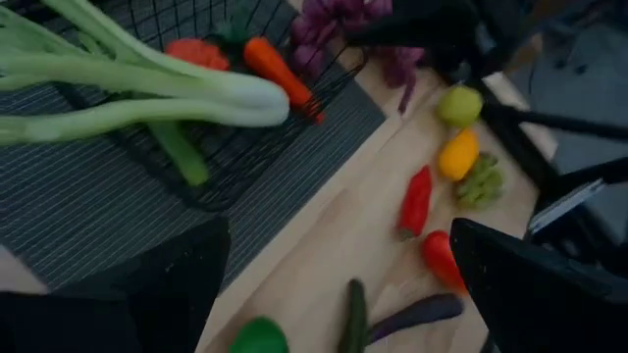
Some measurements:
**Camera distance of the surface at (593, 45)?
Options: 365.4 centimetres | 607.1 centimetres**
365.4 centimetres

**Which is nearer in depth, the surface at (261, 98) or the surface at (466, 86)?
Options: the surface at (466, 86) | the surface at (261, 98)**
the surface at (261, 98)

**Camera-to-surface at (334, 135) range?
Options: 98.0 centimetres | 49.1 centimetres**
49.1 centimetres

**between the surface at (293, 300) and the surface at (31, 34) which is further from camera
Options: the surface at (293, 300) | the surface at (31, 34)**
the surface at (293, 300)

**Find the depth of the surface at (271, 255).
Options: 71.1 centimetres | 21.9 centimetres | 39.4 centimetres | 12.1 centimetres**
39.4 centimetres

